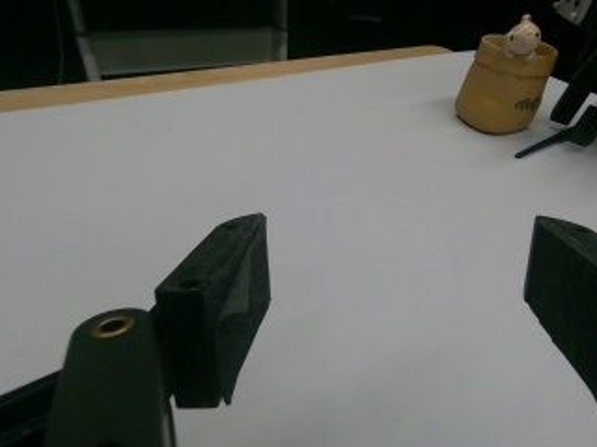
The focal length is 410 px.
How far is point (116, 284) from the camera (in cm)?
19.8
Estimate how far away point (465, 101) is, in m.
0.398
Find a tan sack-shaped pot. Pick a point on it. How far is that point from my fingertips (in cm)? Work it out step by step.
Where the fingertips would meet: at (395, 246), depth ≈ 11.2 cm
Tan sack-shaped pot: at (499, 97), depth ≈ 37.5 cm
Ahead = object depth − fingertip depth = 37.5 − 11.2 = 26.3 cm
Right of the fingertips ≈ 12.2 cm
Down from the fingertips ≈ -12.3 cm
Distance = √(ahead² + right² + down²) = √(26.3² + 12.2² + (-12.3)²) = 31.5 cm
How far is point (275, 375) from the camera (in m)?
0.173
